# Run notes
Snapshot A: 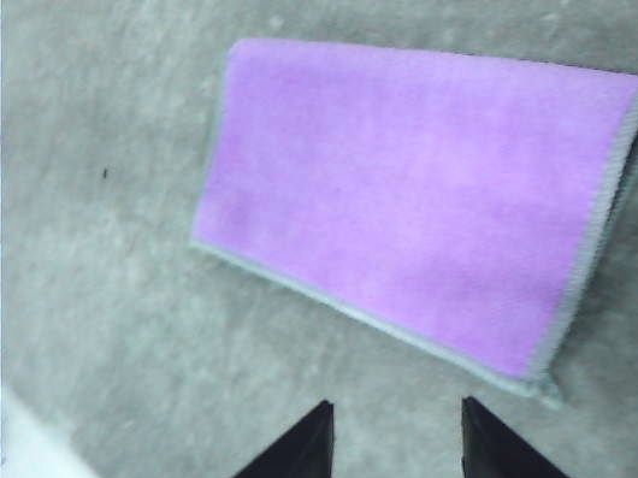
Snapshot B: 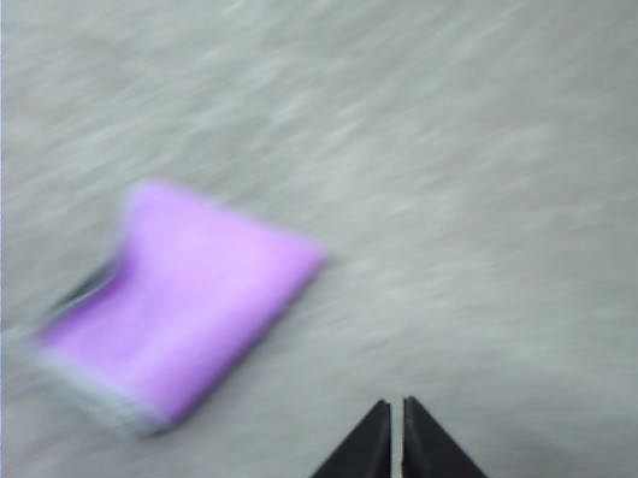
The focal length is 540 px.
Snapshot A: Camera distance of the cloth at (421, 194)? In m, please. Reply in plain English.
Seen from the camera, the cloth at (421, 194) lies at a depth of 0.243 metres.
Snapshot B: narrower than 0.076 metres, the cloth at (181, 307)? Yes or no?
No
